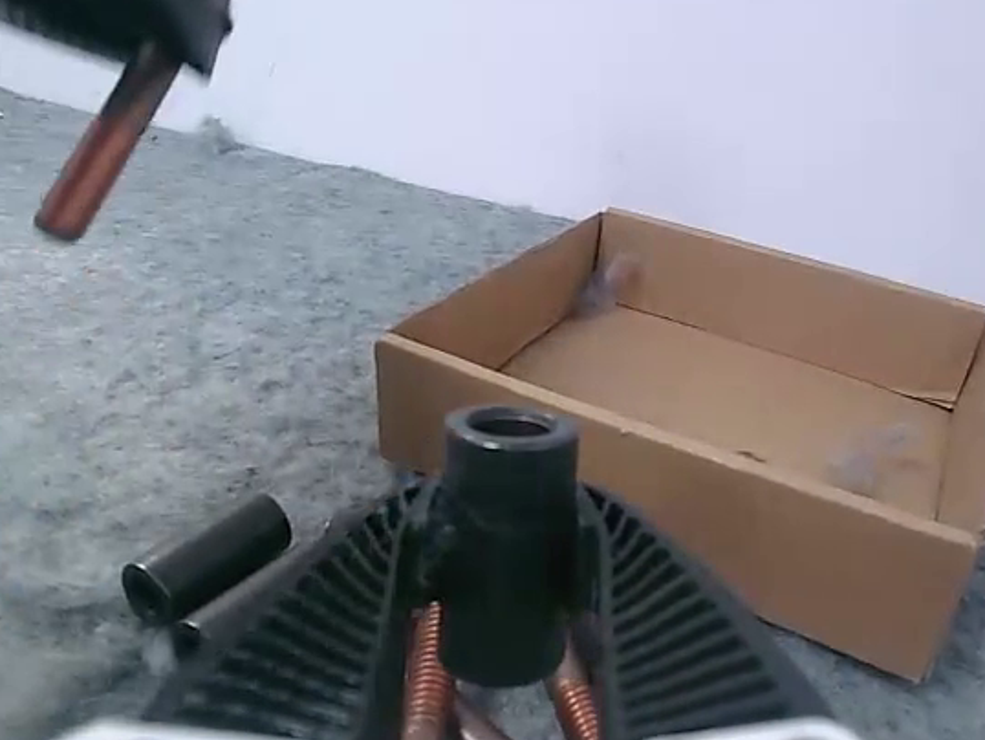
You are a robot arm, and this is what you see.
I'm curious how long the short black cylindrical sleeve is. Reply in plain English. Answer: Best guess, 1.5 inches.
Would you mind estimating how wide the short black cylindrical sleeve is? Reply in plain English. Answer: Probably around 0.7 inches.
